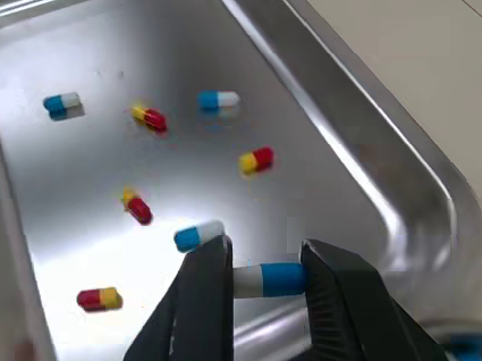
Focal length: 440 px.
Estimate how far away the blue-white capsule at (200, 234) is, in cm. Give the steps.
Actual span ≈ 2.4 cm
Opposite edges: (175, 244), (224, 227)
Span in the image = √((224 - 175)² + (244 - 227)²) = 52 px
Distance from the camera = focal length × actual span / span in the image = 440 × 2.4 / 52 = 20.3 cm
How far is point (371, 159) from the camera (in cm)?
21.9
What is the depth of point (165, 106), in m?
0.249
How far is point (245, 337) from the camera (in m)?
0.185
